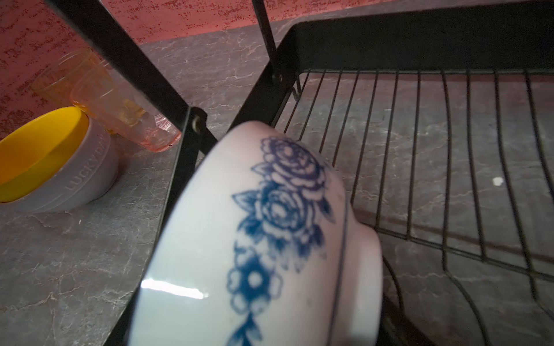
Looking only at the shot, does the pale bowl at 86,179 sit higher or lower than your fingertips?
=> In the shot, the pale bowl at 86,179 appears higher than the fingertips.
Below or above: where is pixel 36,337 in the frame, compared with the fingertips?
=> Pixel 36,337 appears below the fingertips in the frame.
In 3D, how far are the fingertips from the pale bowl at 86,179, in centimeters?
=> I estimate 23.0 centimeters.
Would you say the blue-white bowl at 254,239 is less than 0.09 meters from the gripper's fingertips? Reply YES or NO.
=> YES
